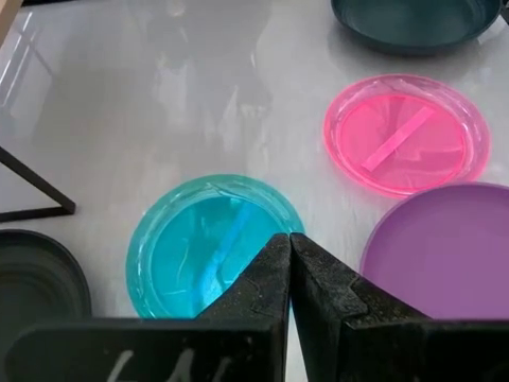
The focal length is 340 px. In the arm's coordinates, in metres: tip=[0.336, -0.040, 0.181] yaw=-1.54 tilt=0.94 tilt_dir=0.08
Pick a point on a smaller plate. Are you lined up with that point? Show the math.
Smaller plate: at (210, 223)
Going straight down, the gripper lands at: (290, 352)
Offset right in the picture ≈ -0.069 m
Offset up in the picture ≈ 0.111 m
Picture right, in the arm's axes = (cos(yaw), sin(yaw)) = (cos(-1.54), sin(-1.54)) = (0.031, -1.000)
Picture up, in the arm's axes = (-sin(yaw), cos(yaw)) = (1.000, 0.031)
Move = offset right · picture right + offset up · picture up = -0.069 · (0.031, -1.000) + 0.111 · (1.000, 0.031) = (0.109, 0.072) m
New position = tip + move = (0.336, -0.040) + (0.109, 0.072) = (0.445, 0.032) m
Length of the move = √(0.109² + 0.072²) = 0.131 m
Lined up (within 0.02 m)? 0.131 ≥ 0.02, so no
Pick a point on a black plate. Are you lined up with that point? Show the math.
Black plate: at (0, 282)
Going straight down, the gripper lands at: (290, 352)
Offset right in the picture ≈ -0.255 m
Offset up in the picture ≈ 0.059 m
Picture right, in the arm's axes = (cos(yaw), sin(yaw)) = (cos(-1.54), sin(-1.54)) = (0.031, -1.000)
Picture up, in the arm's axes = (-sin(yaw), cos(yaw)) = (1.000, 0.031)
Move = offset right · picture right + offset up · picture up = -0.255 · (0.031, -1.000) + 0.059 · (1.000, 0.031) = (0.051, 0.257) m
New position = tip + move = (0.336, -0.040) + (0.051, 0.257) = (0.387, 0.217) m
Length of the move = √(0.051² + 0.257²) = 0.262 m
Lined up (within 0.02 m)? 0.262 ≥ 0.02, so no
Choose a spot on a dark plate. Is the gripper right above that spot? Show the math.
Dark plate: at (403, 27)
Going straight down, the gripper lands at: (290, 352)
Offset right in the picture ≈ 0.163 m
Offset up in the picture ≈ 0.373 m
Picture right, in the arm's axes = (cos(yaw), sin(yaw)) = (cos(-1.54), sin(-1.54)) = (0.031, -1.000)
Picture up, in the arm's axes = (-sin(yaw), cos(yaw)) = (1.000, 0.031)
Move = offset right · picture right + offset up · picture up = 0.163 · (0.031, -1.000) + 0.373 · (1.000, 0.031) = (0.378, -0.151) m
New position = tip + move = (0.336, -0.040) + (0.378, -0.151) = (0.714, -0.191) m
Length of the move = √(0.378² + (-0.151)²) = 0.407 m
Lined up (within 0.02 m)? 0.407 ≥ 0.02, so no
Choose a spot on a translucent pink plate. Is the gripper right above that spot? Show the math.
Translucent pink plate: at (406, 128)
Going straight down, the gripper lands at: (290, 352)
Offset right in the picture ≈ 0.132 m
Offset up in the picture ≈ 0.210 m
Picture right, in the arm's axes = (cos(yaw), sin(yaw)) = (cos(-1.54), sin(-1.54)) = (0.031, -1.000)
Picture up, in the arm's axes = (-sin(yaw), cos(yaw)) = (1.000, 0.031)
Move = offset right · picture right + offset up · picture up = 0.132 · (0.031, -1.000) + 0.210 · (1.000, 0.031) = (0.214, -0.125) m
New position = tip + move = (0.336, -0.040) + (0.214, -0.125) = (0.550, -0.165) m
Length of the move = √(0.214² + (-0.125)²) = 0.248 m
Lined up (within 0.02 m)? 0.248 ≥ 0.02, so no
